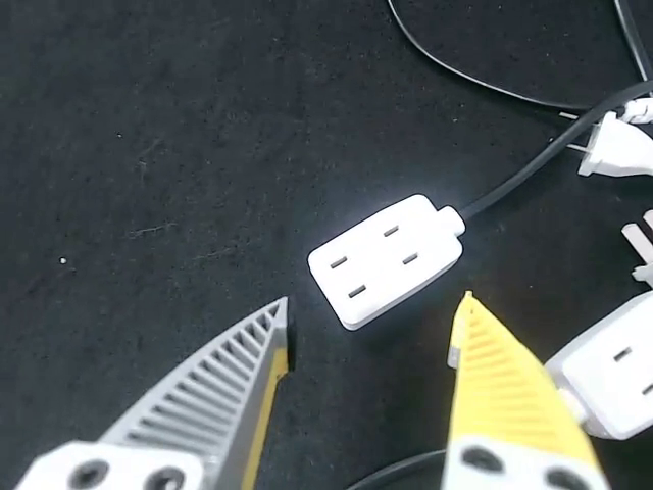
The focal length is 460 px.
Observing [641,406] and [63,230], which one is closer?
[641,406]

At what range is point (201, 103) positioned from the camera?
0.205m

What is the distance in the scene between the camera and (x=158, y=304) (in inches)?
7.15

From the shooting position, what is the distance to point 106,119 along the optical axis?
207 millimetres

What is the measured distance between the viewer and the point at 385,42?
0.672 ft

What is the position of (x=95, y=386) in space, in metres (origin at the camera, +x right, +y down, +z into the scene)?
(-0.083, 0.055, 0.175)

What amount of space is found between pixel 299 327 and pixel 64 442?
0.096 metres

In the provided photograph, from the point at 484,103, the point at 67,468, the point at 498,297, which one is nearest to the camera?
the point at 67,468

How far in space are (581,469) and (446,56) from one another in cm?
17.3

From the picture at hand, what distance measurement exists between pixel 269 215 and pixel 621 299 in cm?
13.3

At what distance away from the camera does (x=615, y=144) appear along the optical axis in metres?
0.169

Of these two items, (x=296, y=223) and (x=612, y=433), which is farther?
(x=296, y=223)

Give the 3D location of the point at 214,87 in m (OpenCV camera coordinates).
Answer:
(-0.045, -0.067, 0.207)

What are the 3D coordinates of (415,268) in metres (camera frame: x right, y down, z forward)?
(0.034, 0.010, 0.158)

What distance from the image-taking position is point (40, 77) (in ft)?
0.711

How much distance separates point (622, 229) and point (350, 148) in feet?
0.351

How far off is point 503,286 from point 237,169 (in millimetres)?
114

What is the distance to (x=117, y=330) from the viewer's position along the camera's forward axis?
180mm

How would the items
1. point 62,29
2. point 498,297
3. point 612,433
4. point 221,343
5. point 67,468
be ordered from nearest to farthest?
point 67,468 < point 221,343 < point 612,433 < point 498,297 < point 62,29

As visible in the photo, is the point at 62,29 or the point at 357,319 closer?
the point at 357,319

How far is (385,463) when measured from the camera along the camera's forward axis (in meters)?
0.159

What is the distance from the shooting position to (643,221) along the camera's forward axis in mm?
173

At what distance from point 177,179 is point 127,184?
0.85 inches
